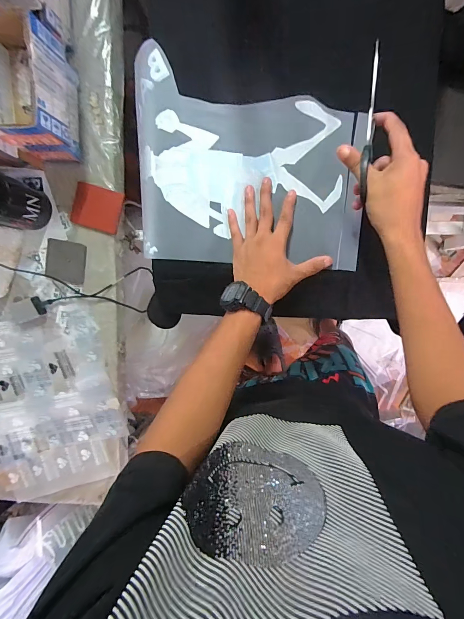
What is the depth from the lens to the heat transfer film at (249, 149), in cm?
46.8
